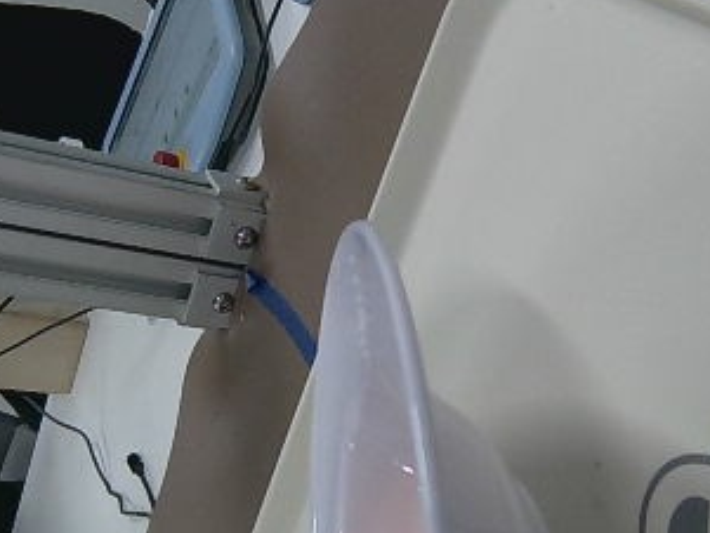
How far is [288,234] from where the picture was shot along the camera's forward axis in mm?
461

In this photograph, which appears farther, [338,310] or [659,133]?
[338,310]

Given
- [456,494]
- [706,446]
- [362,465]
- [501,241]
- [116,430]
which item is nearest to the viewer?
[456,494]

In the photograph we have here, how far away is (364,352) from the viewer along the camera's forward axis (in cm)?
28.5

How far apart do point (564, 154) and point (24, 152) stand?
22.2cm

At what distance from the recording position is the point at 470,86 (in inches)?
13.89

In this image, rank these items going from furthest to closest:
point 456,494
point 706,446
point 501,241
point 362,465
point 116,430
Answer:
1. point 116,430
2. point 501,241
3. point 362,465
4. point 706,446
5. point 456,494

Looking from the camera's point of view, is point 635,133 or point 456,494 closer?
point 456,494

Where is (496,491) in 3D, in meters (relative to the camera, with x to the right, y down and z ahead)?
(0.026, 0.041, 0.195)

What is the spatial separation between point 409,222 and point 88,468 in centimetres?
81.2

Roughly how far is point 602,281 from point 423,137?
0.342 ft

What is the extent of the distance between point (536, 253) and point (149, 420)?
0.693m

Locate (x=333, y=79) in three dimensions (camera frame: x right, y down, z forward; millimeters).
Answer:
(-9, -77, 453)

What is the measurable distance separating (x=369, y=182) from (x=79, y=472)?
2.687 feet

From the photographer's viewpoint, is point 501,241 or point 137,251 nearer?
point 501,241

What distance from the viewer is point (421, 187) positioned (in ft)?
1.200

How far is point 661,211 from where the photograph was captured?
26.4 cm

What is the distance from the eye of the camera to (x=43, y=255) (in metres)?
0.444

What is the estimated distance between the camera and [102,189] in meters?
0.444

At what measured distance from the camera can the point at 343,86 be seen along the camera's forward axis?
443mm

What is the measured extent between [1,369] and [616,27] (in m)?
1.020

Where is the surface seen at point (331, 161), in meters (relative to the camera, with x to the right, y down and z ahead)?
(-0.009, -0.042, 0.441)

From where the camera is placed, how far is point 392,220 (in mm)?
371
